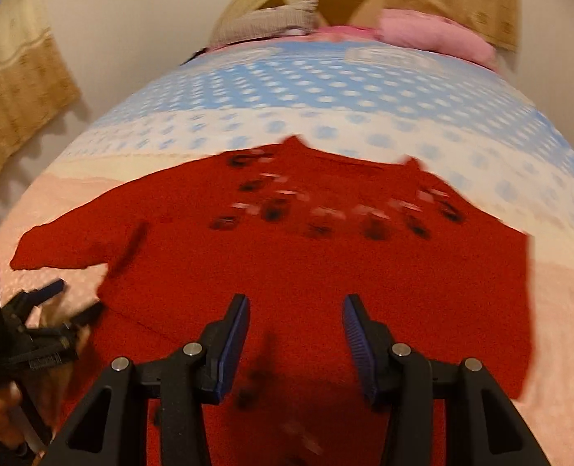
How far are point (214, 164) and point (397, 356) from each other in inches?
11.87

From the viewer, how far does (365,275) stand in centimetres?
18.0

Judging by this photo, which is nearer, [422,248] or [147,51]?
[422,248]

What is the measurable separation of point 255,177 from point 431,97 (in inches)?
16.07

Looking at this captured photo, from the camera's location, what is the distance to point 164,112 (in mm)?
501

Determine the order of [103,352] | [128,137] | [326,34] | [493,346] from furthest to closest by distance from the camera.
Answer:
[326,34] > [128,137] > [103,352] > [493,346]

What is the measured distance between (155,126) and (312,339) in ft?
1.70

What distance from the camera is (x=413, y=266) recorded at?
18.1 centimetres

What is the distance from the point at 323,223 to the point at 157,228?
0.17 m

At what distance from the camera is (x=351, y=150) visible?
11.73 inches

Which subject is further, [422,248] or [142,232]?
[142,232]

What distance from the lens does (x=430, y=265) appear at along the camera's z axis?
0.591ft

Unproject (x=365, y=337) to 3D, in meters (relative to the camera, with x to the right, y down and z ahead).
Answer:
(0.027, 0.037, 0.082)

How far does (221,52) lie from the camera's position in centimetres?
101.0

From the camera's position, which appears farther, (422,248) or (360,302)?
(422,248)

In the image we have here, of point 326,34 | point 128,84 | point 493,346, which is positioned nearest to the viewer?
point 493,346

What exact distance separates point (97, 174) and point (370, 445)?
56.0 cm

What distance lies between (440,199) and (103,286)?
1.154ft

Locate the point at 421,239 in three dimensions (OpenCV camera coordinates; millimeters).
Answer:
(116, 6, 199)

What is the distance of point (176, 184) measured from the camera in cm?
29.7

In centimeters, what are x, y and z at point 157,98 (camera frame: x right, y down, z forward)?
(-41.3, -42.5, 64.3)

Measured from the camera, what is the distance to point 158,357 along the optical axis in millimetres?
159

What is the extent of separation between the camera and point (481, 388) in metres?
0.05
